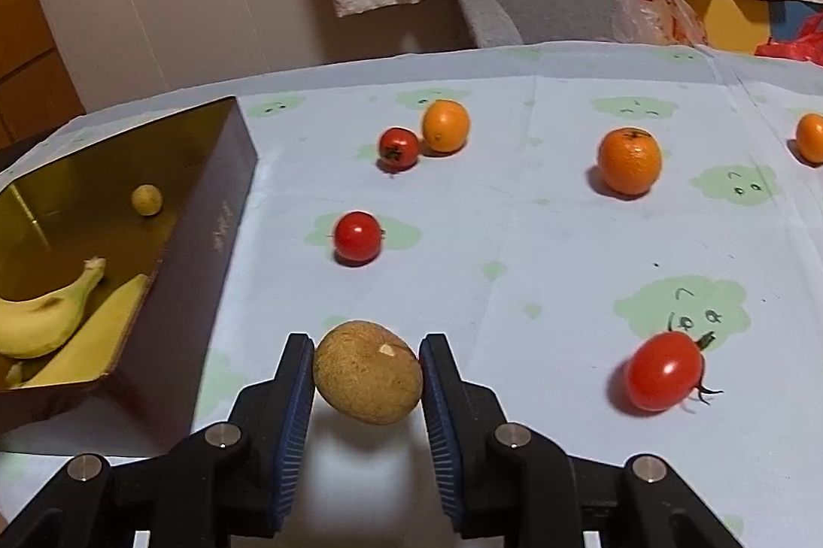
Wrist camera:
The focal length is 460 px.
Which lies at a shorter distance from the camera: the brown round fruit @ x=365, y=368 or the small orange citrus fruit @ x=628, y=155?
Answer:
the brown round fruit
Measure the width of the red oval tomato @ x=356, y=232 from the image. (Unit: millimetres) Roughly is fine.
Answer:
25 millimetres
